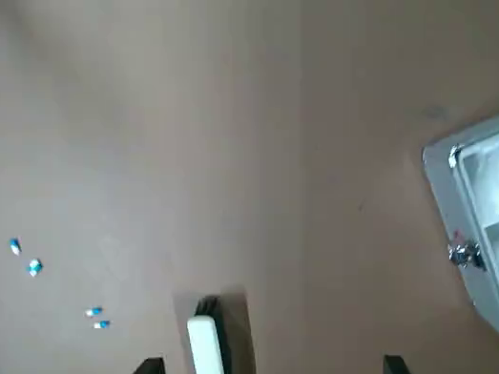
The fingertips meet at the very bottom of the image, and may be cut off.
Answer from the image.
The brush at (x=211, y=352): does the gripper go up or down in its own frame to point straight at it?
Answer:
down
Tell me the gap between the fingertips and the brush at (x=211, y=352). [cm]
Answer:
38.7 centimetres
